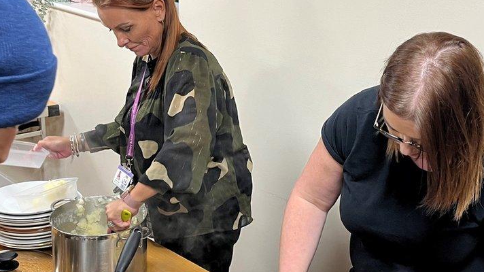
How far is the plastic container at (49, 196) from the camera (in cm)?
194.6
